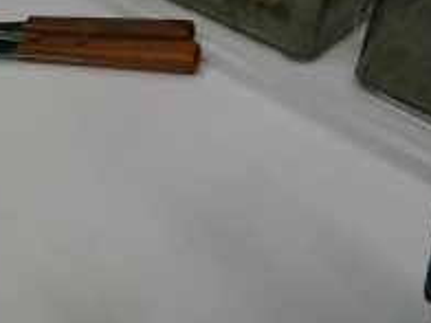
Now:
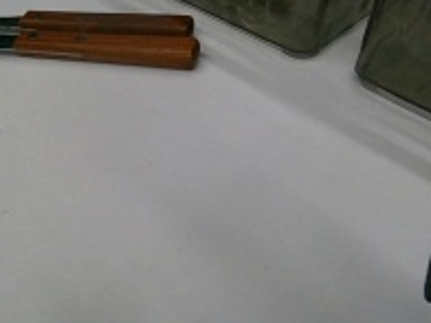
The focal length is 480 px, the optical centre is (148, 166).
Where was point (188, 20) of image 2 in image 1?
[188, 25]
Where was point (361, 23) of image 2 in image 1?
[361, 27]
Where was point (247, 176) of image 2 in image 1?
[248, 180]
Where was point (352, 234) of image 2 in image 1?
[354, 236]
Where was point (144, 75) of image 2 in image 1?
[145, 80]
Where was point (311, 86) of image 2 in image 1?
[311, 90]
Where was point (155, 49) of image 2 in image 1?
[156, 53]
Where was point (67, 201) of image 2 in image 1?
[69, 205]
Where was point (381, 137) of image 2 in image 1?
[381, 140]
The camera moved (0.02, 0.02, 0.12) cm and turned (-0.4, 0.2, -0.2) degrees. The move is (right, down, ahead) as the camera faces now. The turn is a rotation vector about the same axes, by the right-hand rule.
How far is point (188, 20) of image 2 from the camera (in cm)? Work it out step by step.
Same point in image 1: (188, 25)
Lens distortion: small
Without the rotation = (188, 25) rotated by (0.4, -0.2, 0.2) degrees = (187, 22)
Disparity in y = 22 - 20 = 2 px, too small to triangulate
Depth by eye ≈ 24.3 cm
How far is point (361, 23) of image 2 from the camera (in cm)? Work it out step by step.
Same point in image 1: (361, 27)
Lens distortion: small
Without the rotation = (361, 27) rotated by (0.4, -0.2, 0.2) degrees = (360, 24)
Disparity in x = 360 - 361 = -1 px, too small to triangulate
Depth by eye ≈ 24.7 cm
